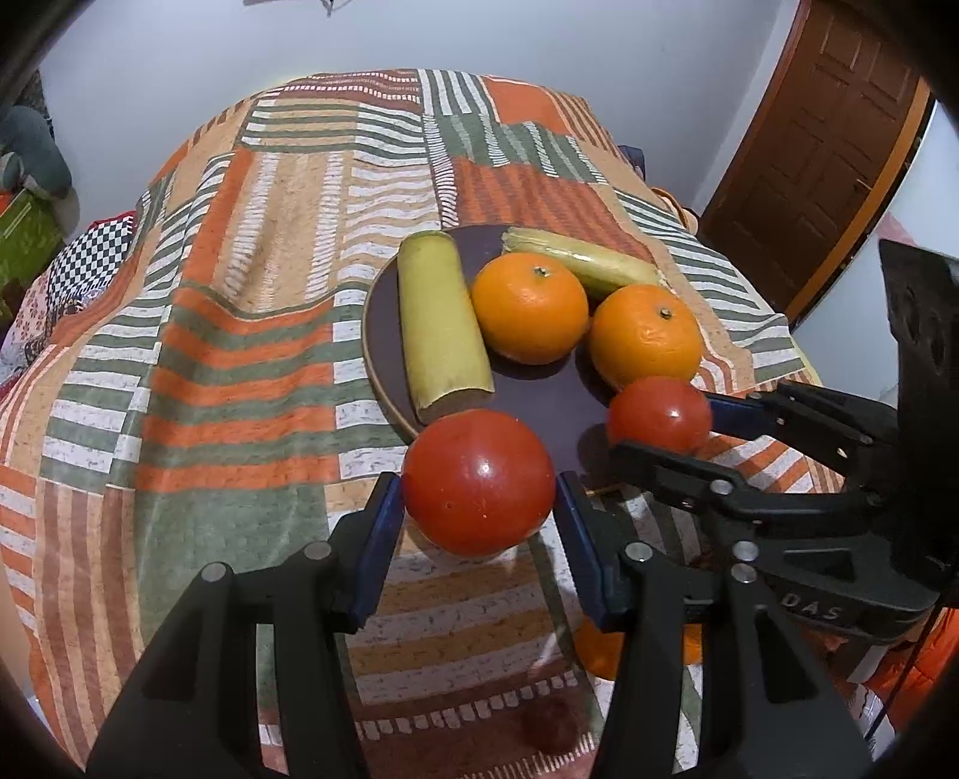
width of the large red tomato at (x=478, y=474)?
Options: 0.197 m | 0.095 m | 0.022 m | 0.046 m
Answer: 0.046 m
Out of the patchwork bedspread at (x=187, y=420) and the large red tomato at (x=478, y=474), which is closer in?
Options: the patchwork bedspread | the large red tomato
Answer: the large red tomato
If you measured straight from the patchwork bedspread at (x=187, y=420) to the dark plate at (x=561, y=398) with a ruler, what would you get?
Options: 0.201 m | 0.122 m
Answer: 0.201 m
